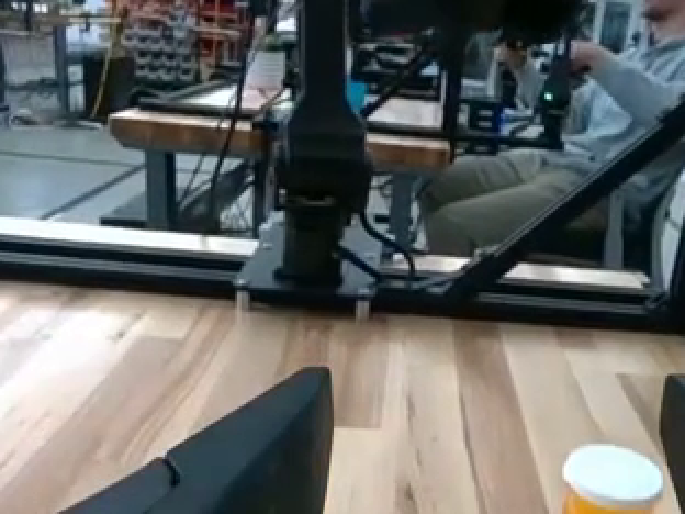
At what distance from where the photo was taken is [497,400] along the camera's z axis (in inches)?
20.30

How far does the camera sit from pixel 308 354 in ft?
1.90

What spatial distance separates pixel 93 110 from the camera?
5537 mm

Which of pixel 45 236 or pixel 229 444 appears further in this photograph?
pixel 45 236

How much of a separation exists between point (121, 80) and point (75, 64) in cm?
34.7

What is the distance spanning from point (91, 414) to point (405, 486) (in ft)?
0.70

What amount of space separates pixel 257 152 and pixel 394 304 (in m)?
1.07

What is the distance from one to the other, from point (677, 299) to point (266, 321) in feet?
1.25

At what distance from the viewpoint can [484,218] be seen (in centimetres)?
187.0

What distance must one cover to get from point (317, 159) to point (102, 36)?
5.35m

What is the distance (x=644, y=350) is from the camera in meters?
0.61

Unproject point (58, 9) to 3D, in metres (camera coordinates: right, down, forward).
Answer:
(-1.847, -1.624, 5.060)

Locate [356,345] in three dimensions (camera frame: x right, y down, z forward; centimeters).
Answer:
(1.3, 7.5, 60.0)

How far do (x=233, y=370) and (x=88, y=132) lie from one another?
16.900 ft

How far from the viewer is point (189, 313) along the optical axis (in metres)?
0.65

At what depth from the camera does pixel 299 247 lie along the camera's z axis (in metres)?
0.67

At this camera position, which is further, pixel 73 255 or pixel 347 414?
pixel 73 255

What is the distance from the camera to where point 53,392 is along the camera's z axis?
1.680 feet

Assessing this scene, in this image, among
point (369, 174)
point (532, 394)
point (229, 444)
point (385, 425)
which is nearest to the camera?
point (229, 444)

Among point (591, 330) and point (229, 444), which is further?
point (591, 330)

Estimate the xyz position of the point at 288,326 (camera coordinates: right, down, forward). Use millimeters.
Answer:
(-45, 61, 634)

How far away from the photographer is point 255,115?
1756mm

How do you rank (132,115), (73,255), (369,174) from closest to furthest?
1. (369,174)
2. (73,255)
3. (132,115)
